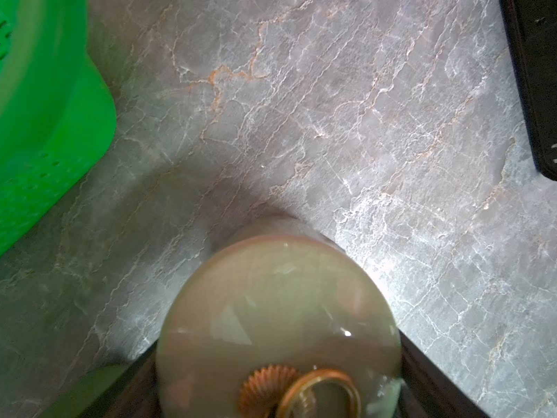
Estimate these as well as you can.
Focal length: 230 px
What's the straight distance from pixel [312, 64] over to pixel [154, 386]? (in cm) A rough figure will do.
About 19cm
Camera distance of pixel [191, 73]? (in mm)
About 162mm
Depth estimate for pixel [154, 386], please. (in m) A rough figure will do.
About 0.08m
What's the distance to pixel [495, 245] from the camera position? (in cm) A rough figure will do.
About 19cm
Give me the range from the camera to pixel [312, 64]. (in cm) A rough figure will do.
About 17cm
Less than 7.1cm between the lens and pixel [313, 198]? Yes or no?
No
